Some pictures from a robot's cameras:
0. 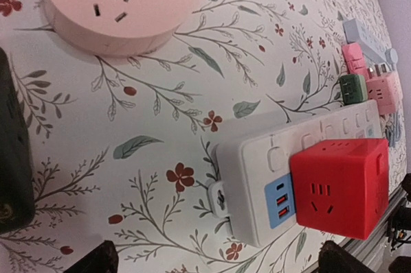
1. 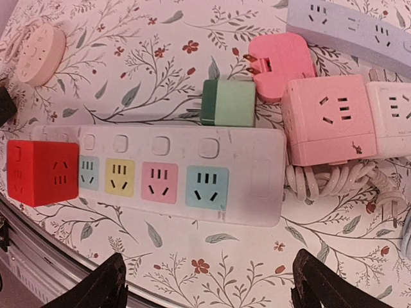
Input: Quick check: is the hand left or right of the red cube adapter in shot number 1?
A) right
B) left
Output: A) right
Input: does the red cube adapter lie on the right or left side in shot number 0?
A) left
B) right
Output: B) right
